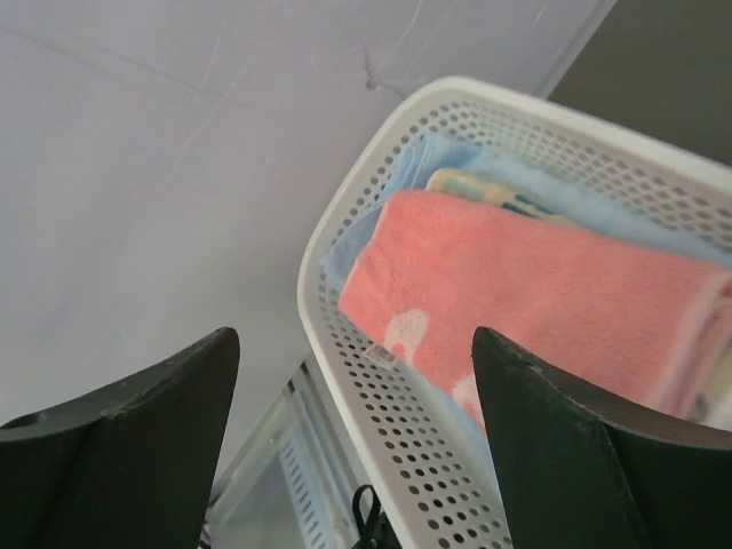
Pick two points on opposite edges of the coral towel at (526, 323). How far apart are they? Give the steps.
Physical size ≈ 24.6 cm
Endpoints: (348, 277), (710, 372)
Size in pixels = √((710 - 348)² + (372 - 277)²) = 374 px
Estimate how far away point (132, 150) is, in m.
0.360
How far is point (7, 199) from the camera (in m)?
0.343
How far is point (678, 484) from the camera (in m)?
0.054
